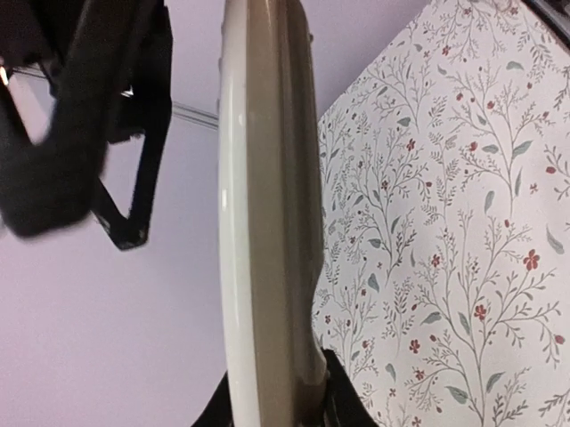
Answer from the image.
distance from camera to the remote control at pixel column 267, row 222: 6 centimetres
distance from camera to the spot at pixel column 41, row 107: 64 centimetres
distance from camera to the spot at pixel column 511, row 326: 21 centimetres
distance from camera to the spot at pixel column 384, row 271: 40 centimetres
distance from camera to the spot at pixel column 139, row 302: 59 centimetres
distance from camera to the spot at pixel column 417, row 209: 37 centimetres
